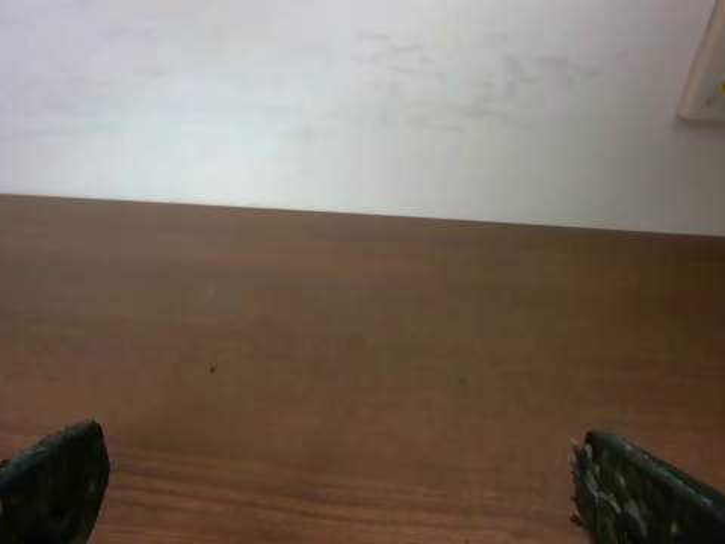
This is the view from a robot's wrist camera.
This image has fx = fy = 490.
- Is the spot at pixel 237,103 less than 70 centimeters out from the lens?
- yes
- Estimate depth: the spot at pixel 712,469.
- 31.1 centimeters
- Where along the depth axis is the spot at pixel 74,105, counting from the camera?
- 57.5 centimeters
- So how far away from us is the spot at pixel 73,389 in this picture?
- 33.7 centimeters
